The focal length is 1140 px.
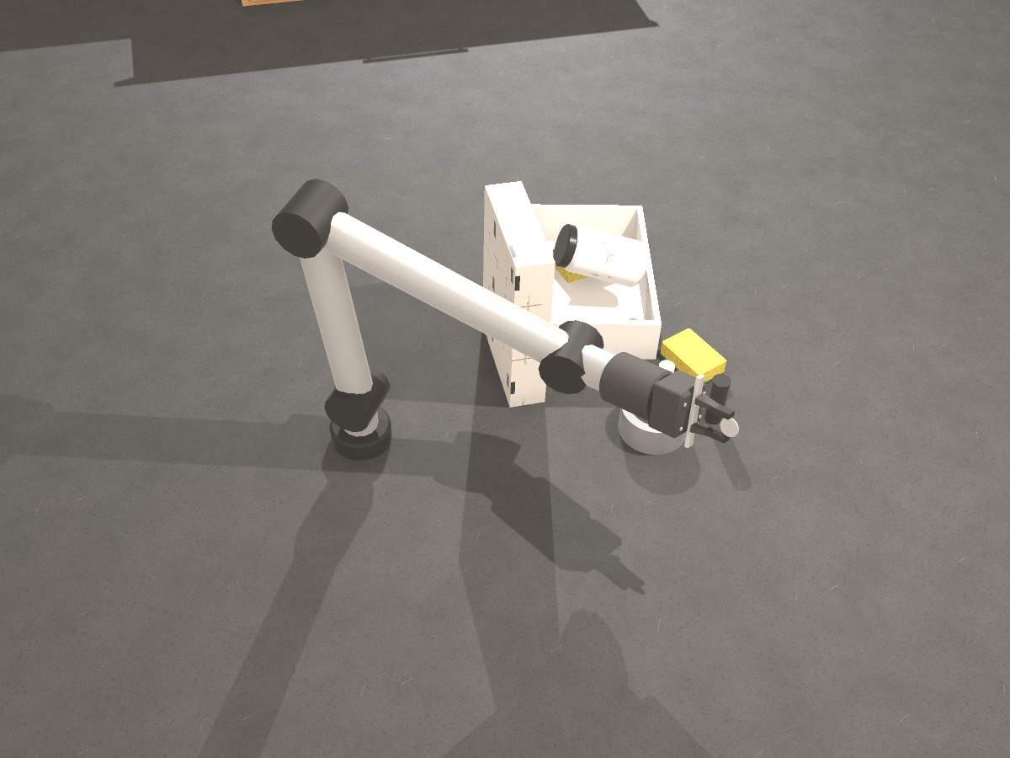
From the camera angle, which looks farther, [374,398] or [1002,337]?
[1002,337]

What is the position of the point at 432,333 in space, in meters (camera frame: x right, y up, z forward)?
(-0.117, 0.074, 1.841)

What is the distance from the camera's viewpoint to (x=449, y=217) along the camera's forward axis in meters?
2.051

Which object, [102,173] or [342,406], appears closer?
[342,406]

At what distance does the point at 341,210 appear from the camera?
1408 millimetres

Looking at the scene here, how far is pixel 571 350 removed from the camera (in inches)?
58.38

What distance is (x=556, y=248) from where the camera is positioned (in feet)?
6.002

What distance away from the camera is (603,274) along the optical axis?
1.808 meters

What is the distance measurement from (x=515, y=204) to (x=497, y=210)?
31mm

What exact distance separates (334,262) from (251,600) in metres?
0.452

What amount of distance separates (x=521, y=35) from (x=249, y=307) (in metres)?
1.007

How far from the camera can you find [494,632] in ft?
4.782

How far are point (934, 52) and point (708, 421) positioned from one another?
127.4cm

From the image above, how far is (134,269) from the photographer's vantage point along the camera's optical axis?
1.930m

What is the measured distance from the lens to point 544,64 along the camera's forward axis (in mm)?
2425

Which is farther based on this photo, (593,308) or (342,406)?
(593,308)

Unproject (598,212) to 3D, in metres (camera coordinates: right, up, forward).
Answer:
(0.161, 0.286, 1.964)
